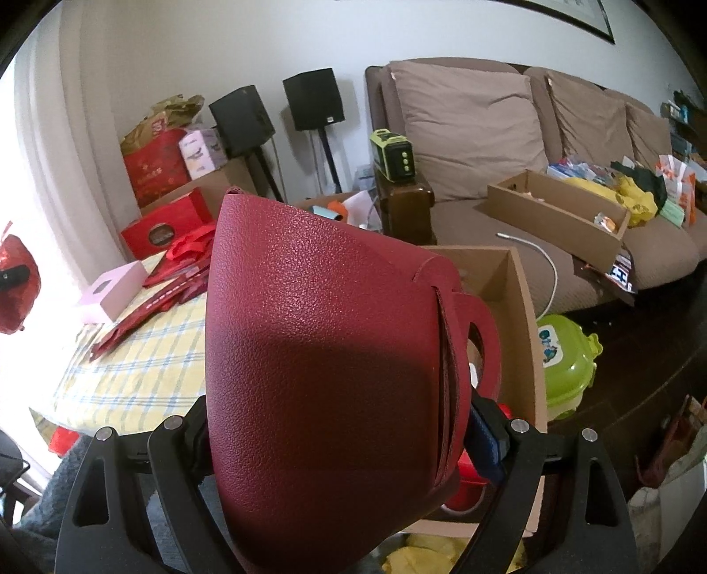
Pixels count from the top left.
What is the distance between the camera and the cardboard box at column 517, row 309 in inches?
=> About 12.0 in
whether the point at column 336, row 217 is farther from the viewer than the point at column 355, row 415
Yes or no?
=> Yes
If I'm looking through this camera, how far away is the dark red leather pouch at column 327, row 362 in inches?
=> About 2.4 in
Tell me: the point at column 334, row 317 or the point at column 128, row 209, which is nearer the camera?
=> The point at column 334, row 317
Find the distance between the point at column 298, row 425 and the camera. Measure in inches.
=> About 2.2 in
